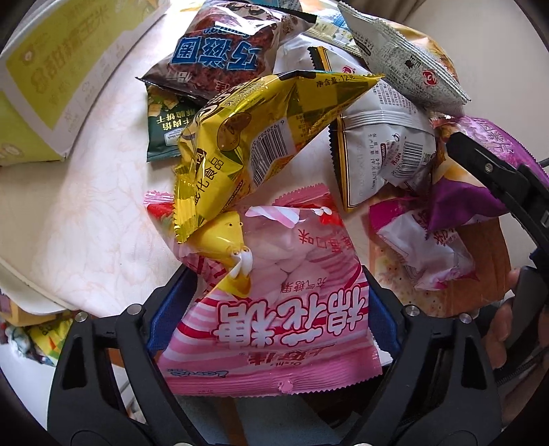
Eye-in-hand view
* **viewer distance to the pink marshmallow bag at [271, 316]:** 2.6 inches
* **camera depth of pixel [333, 265]:** 2.9 inches
* **depth reading for pixel [328, 311]:** 2.8 inches
* **point-to-point distance the pink marshmallow bag at [271, 316]–pixel [177, 75]:** 5.8 inches
* **pixel [425, 117] camera range:** 4.0 inches
* **range to pixel [250, 317]:** 2.6 inches
